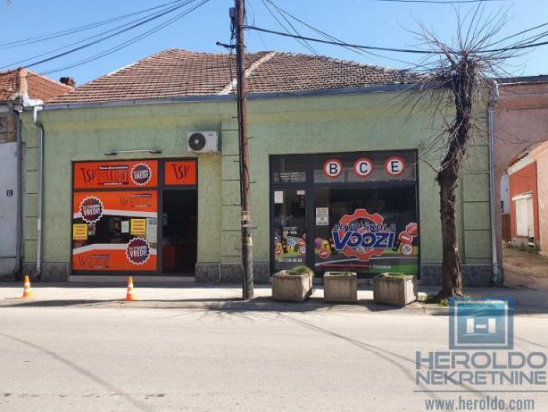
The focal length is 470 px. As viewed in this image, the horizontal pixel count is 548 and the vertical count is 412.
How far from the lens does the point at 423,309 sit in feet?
30.1

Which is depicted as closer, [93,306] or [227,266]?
[93,306]

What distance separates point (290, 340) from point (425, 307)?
3602 mm

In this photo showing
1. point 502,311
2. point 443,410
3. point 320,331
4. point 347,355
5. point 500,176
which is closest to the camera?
point 443,410

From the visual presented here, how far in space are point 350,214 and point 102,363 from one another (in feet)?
26.7

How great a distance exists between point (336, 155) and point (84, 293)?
7.26 meters

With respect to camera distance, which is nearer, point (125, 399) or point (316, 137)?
point (125, 399)

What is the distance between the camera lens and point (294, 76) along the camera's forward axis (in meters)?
14.3

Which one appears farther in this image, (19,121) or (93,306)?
(19,121)

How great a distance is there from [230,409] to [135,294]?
750cm

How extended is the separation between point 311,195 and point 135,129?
5366mm

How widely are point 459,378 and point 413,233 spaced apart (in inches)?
289

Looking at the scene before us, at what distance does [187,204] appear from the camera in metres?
13.9

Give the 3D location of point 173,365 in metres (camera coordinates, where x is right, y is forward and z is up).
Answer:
(-1.18, 5.53, -1.86)

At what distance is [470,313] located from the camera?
8817mm

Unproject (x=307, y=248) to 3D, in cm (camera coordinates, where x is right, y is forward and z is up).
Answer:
(89, 1259, -112)

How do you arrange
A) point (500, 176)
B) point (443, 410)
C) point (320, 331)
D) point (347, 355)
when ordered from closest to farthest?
1. point (443, 410)
2. point (347, 355)
3. point (320, 331)
4. point (500, 176)

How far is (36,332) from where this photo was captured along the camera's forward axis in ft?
24.3

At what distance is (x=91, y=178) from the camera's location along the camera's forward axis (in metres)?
13.6

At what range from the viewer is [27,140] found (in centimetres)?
1386

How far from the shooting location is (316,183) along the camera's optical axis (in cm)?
1262

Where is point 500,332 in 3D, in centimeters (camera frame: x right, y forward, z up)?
(346, 724, -193)

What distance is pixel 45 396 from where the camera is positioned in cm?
451
